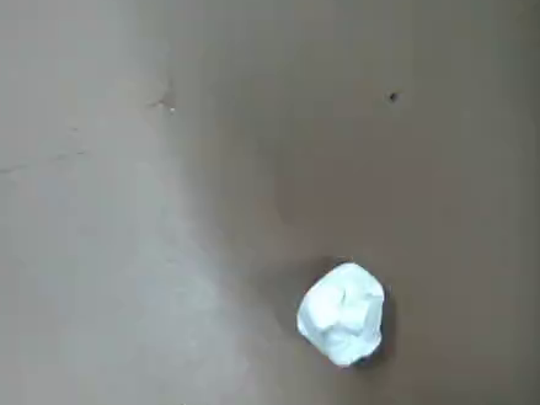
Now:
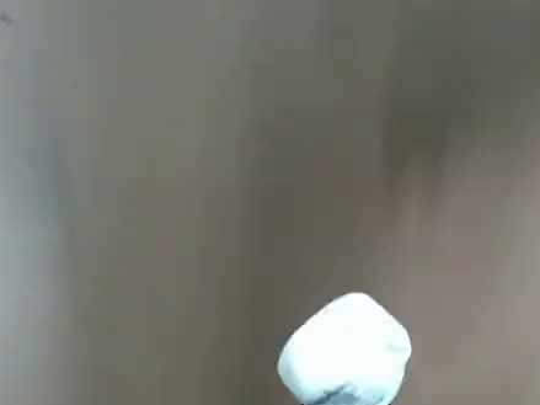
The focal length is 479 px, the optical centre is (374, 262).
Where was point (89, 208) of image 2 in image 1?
[481, 255]
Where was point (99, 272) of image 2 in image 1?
[493, 313]
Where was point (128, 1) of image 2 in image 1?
[499, 46]
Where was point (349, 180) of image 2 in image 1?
out of view
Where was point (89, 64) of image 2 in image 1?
[470, 118]
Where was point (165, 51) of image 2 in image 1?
[535, 83]
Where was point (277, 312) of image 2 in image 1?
out of view
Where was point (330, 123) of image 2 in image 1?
out of view
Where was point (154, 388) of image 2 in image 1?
out of view
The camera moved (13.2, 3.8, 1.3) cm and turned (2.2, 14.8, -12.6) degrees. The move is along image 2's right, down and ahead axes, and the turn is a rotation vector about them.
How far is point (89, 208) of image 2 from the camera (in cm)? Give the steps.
Match in image 1: (481, 255)
Lens distortion: small
Corrected for the turn = (481, 255) rotated by (-2.2, -14.8, 12.6) degrees = (354, 283)
Parallax in x = 354 - 89 = 265 px
Pixels from centre = 354 - 374 = -20 px
Depth = (focal length * move right - pixels from centre * move ahead) / parallax = (479 * 13.2 - (-20) * 1.3) / 265 = (6322.8 - (-26)) / 265 = 6348.8 / 265 = 24.0 cm
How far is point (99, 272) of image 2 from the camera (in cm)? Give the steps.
Match in image 1: (493, 313)
Lens distortion: small
Corrected for the turn = (493, 313) rotated by (-2.2, -14.8, 12.6) degrees = (353, 341)
Parallax in x = 353 - 99 = 254 px
Pixels from centre = 353 - 374 = -21 px
Depth = (focal length * move right - pixels from centre * move ahead) / parallax = (479 * 13.2 - (-21) * 1.3) / 254 = (6322.8 - (-27.3)) / 254 = 6350.1 / 254 = 25.0 cm
